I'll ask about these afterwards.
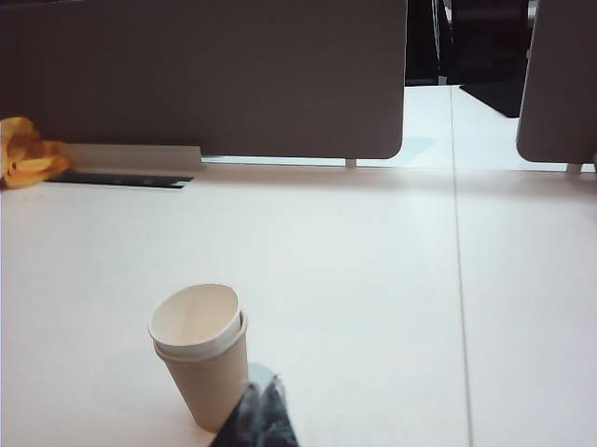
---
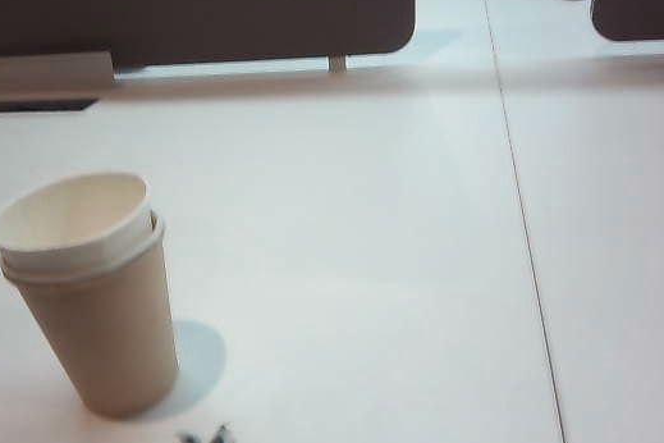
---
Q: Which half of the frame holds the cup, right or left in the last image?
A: left
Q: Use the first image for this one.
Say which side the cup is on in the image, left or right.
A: left
